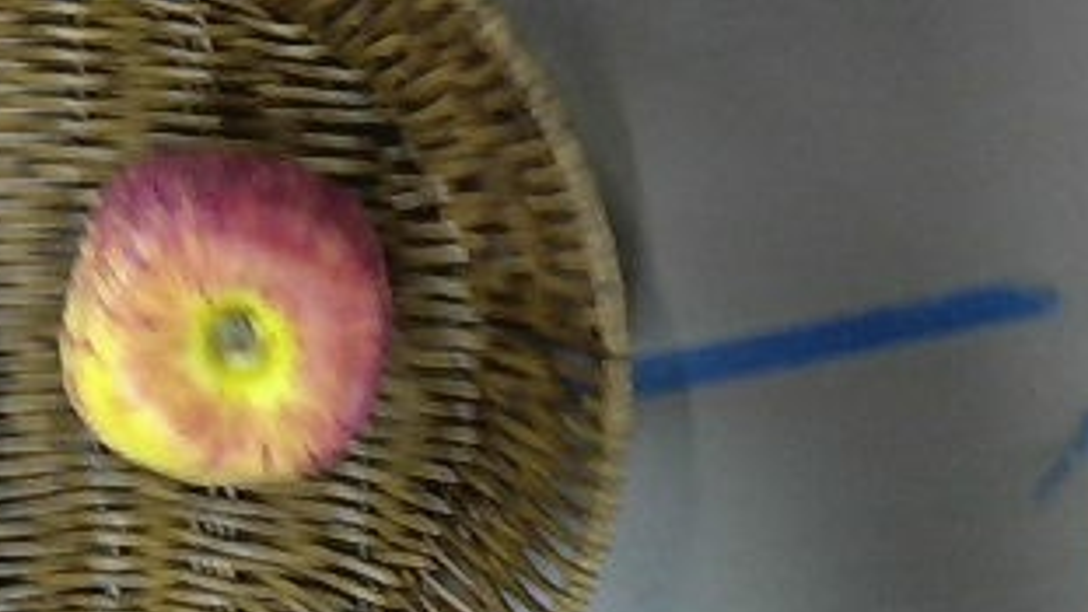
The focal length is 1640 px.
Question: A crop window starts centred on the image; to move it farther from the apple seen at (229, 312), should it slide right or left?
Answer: Right.

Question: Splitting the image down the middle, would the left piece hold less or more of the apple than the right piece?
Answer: More.

